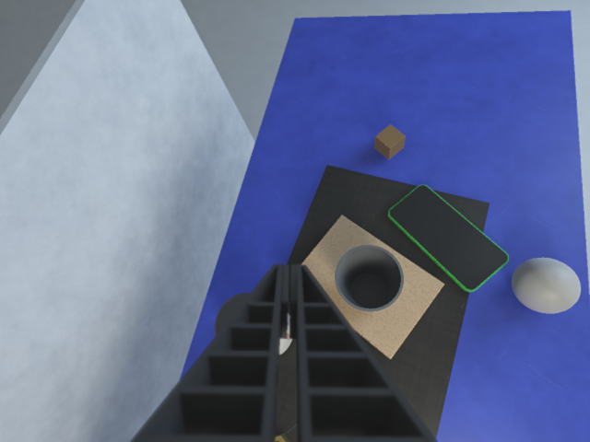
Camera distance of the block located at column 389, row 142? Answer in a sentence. From the lens, the block located at column 389, row 142 is about 51 cm away.
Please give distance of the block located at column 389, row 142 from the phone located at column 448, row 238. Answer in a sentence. The block located at column 389, row 142 and the phone located at column 448, row 238 are 17 cm apart.
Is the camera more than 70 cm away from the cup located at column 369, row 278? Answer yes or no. no
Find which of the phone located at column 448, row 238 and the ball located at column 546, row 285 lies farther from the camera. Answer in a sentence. Of the phone located at column 448, row 238 and the ball located at column 546, row 285, the one with the larger depth is the phone.
